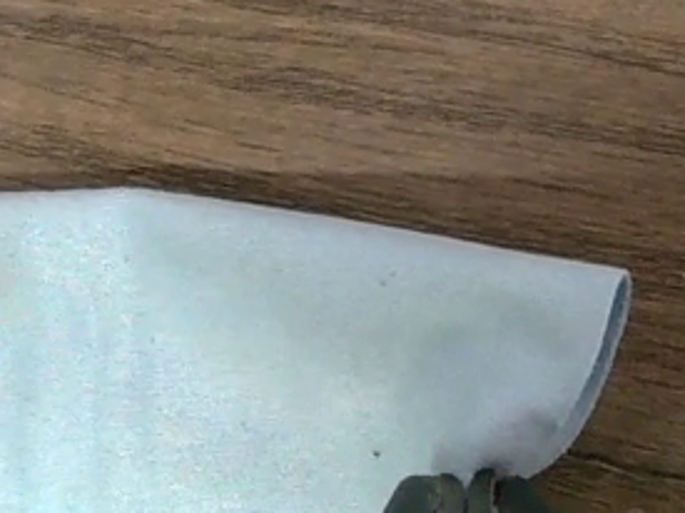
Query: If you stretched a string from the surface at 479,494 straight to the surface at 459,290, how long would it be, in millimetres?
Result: Just about 22 millimetres.
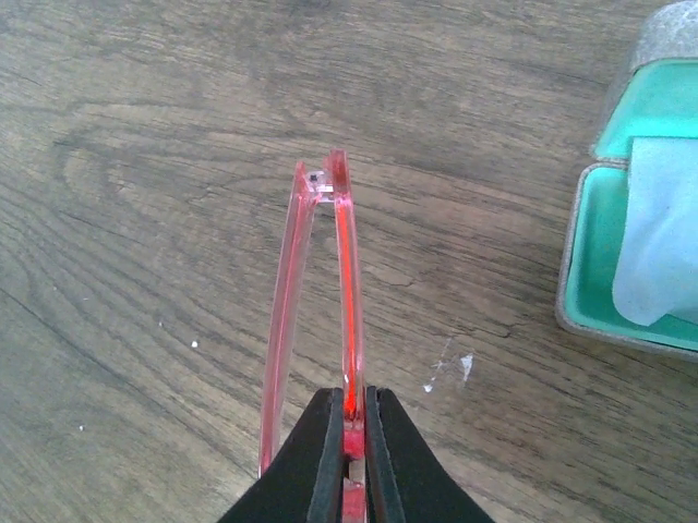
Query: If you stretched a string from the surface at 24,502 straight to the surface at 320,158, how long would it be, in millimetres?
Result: Just about 225 millimetres.
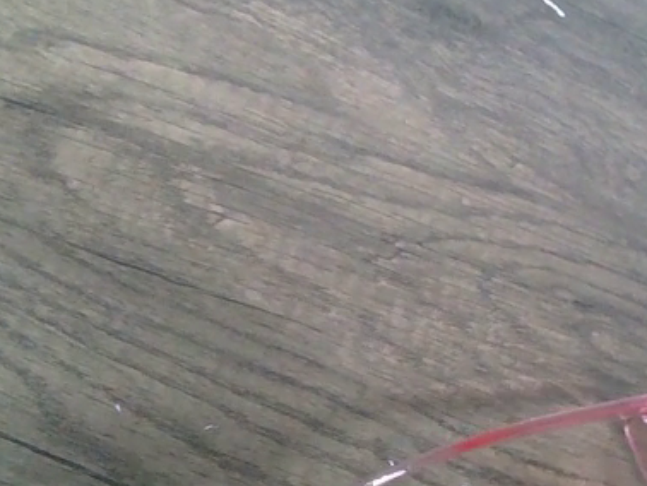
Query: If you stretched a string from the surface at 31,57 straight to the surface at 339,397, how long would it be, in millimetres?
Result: Just about 152 millimetres.
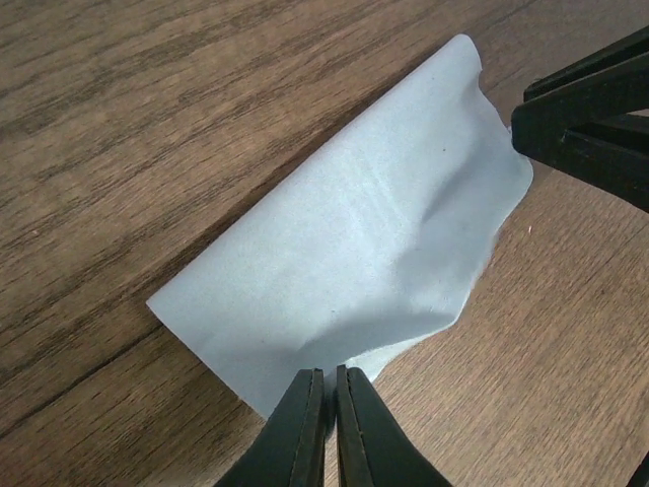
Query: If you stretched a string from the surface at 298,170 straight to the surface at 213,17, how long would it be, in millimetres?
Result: Just about 50 millimetres.
